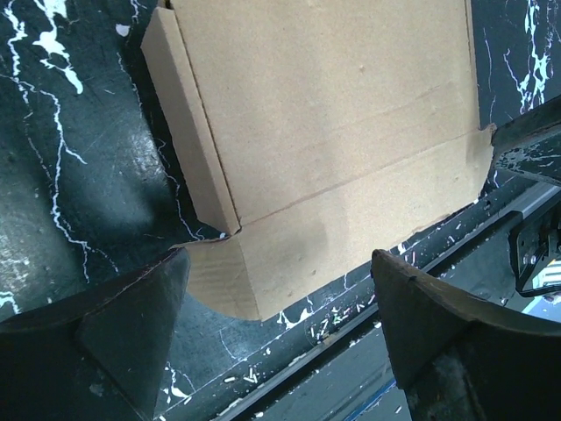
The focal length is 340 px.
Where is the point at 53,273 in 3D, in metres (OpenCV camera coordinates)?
(-0.107, 0.028, 0.159)

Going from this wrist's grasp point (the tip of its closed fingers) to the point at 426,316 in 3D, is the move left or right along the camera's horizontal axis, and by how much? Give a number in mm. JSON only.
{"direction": "right", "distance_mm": 42}

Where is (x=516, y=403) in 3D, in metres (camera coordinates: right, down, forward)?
(0.042, 0.034, 0.061)

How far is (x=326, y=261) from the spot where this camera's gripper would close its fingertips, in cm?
3.6

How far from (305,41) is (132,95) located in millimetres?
86

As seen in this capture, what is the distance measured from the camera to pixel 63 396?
0.069m

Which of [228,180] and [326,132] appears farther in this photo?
[326,132]

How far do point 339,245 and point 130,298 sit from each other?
109mm

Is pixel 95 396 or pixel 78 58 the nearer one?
pixel 95 396

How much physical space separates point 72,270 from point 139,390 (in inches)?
3.42

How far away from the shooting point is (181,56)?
12.7cm

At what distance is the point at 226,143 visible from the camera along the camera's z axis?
0.456ft

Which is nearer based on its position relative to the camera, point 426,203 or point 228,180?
point 228,180

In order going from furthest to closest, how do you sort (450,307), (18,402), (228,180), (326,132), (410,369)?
1. (326,132)
2. (228,180)
3. (410,369)
4. (450,307)
5. (18,402)

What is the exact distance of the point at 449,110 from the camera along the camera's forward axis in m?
0.202

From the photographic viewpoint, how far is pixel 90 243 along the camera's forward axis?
0.165m

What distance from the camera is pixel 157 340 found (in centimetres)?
11.6

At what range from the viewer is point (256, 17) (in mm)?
139

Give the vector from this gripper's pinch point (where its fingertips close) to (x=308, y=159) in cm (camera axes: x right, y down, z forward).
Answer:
(1.4, -4.5, 1.0)

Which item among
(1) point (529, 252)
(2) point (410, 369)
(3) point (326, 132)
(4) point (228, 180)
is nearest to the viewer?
(2) point (410, 369)

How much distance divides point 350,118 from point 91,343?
141 mm

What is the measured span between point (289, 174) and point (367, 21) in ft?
0.283

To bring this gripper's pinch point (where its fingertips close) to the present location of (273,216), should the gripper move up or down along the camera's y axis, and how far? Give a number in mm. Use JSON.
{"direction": "up", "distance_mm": 18}

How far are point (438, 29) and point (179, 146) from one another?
0.157m

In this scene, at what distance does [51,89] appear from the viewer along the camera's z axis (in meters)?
0.148

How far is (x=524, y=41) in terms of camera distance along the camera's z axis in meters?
0.326

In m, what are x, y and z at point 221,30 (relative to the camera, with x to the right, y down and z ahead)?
(-0.024, -0.072, 0.133)
